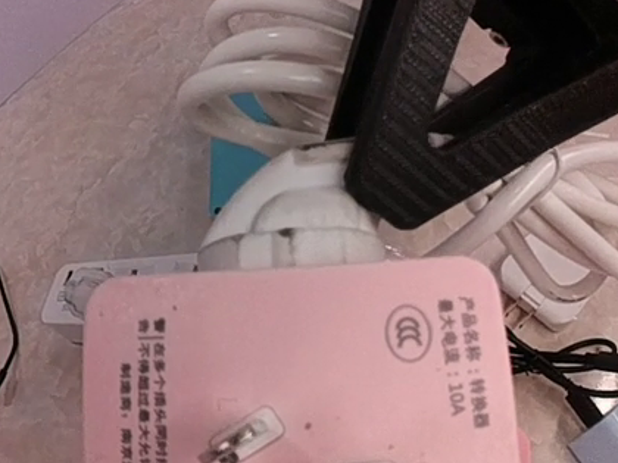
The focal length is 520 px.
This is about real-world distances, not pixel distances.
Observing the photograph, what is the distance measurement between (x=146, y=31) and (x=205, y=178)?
0.893 ft

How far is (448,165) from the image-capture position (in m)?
0.09

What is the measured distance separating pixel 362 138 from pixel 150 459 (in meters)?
0.06

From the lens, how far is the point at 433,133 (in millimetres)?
92

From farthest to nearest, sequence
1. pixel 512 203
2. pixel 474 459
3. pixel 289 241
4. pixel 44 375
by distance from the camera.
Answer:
pixel 44 375, pixel 512 203, pixel 289 241, pixel 474 459

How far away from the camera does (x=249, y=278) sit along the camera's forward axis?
0.07 meters

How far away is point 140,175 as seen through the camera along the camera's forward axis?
44.0 centimetres

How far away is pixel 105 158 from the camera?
0.46m

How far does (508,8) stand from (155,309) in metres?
0.09

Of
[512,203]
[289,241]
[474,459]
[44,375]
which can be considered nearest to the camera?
[474,459]

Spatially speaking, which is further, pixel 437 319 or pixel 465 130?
pixel 465 130

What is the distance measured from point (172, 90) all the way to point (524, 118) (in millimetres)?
475

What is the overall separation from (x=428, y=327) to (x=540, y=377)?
11.52 inches

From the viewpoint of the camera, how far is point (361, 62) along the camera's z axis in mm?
97

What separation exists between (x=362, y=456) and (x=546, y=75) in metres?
0.07

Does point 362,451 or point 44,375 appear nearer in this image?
point 362,451

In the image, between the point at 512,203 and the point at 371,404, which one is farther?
the point at 512,203

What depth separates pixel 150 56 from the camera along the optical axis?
547 millimetres

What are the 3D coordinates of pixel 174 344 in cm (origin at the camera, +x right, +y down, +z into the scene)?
(-1.8, 1.5, 6.7)

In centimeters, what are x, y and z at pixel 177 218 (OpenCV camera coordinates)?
(-10.6, -1.1, 41.0)

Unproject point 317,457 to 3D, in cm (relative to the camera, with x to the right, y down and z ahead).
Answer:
(0.1, 2.9, 6.2)

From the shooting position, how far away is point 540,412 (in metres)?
0.30

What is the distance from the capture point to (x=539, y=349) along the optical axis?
325 mm
